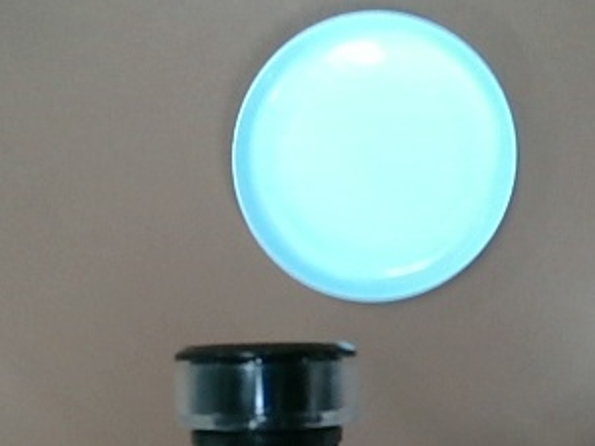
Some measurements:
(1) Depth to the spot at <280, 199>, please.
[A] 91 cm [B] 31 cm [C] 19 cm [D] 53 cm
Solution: [D] 53 cm
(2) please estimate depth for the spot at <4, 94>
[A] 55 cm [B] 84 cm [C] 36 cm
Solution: [A] 55 cm
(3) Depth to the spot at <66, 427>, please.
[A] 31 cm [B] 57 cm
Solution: [B] 57 cm
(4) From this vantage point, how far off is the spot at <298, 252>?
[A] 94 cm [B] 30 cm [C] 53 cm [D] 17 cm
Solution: [C] 53 cm
